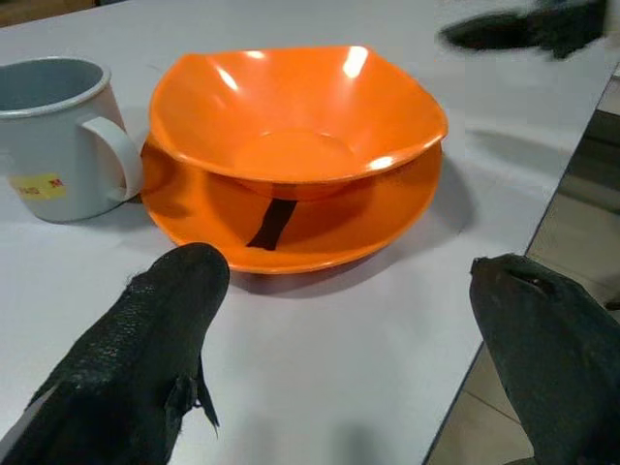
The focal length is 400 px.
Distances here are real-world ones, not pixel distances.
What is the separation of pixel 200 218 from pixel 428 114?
0.166 metres

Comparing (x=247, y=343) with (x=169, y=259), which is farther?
(x=247, y=343)

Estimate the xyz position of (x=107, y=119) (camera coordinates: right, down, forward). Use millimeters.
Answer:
(-120, -66, 231)

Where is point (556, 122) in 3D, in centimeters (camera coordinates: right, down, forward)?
(22.1, -10.0, 35.8)

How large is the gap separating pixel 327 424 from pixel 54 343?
0.147 meters

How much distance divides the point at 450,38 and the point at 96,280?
0.912ft

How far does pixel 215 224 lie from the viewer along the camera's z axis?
0.840ft

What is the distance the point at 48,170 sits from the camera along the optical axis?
0.236 metres

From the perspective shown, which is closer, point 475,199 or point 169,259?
point 169,259

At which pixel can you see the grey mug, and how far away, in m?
(59, 136), 0.223 m

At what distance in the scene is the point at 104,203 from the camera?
26.5 cm

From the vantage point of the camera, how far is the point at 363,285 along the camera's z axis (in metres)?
0.231

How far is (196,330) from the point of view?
0.248ft

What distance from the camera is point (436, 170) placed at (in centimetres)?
27.8

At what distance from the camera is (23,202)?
10.51 inches

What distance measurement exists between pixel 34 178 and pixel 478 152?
316 mm

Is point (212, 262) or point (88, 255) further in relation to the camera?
point (88, 255)

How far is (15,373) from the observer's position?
0.196 m
